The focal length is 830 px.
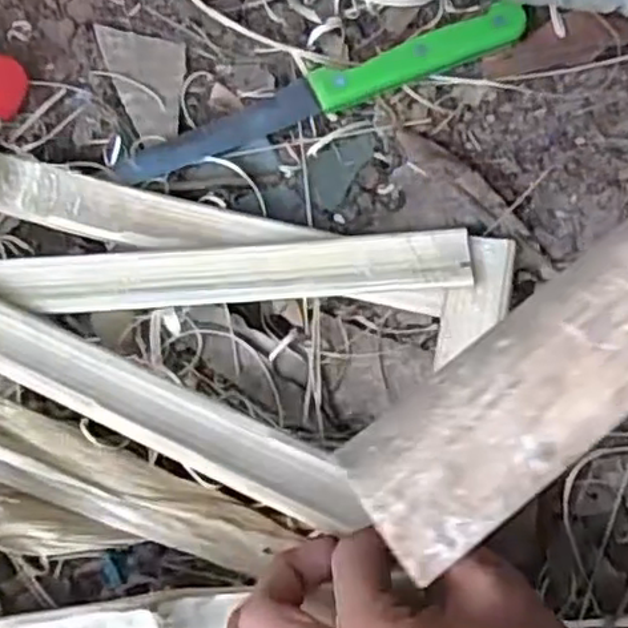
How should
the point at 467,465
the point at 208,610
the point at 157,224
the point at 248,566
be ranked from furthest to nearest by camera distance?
the point at 157,224 > the point at 248,566 > the point at 208,610 > the point at 467,465

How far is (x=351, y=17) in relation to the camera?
43.3 cm

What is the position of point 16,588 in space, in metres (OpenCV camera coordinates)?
(-0.128, 0.118, 0.366)

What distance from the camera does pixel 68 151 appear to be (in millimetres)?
418

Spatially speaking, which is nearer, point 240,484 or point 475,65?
point 240,484

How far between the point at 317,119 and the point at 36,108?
14.8cm

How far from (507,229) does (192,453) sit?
0.586ft

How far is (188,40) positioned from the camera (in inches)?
17.03

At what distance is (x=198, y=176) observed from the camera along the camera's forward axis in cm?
41.3

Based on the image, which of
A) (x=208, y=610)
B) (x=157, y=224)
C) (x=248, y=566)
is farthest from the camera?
(x=157, y=224)

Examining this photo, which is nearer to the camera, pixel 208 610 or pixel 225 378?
pixel 208 610

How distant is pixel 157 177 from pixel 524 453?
0.248 m

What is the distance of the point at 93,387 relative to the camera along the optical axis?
0.351 metres

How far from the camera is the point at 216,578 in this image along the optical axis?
36.5 cm

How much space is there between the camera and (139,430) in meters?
0.346

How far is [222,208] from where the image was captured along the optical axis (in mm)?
399

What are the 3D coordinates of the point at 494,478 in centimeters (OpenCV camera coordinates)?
(4.8, 4.3, 22.6)

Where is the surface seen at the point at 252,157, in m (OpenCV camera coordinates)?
(-0.032, -0.080, 0.416)

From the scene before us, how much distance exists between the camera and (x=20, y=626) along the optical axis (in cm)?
32.8

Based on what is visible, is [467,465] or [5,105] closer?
[467,465]

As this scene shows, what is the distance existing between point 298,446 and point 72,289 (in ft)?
0.406

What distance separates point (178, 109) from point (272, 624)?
25.4 cm

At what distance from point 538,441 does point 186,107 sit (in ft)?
0.900
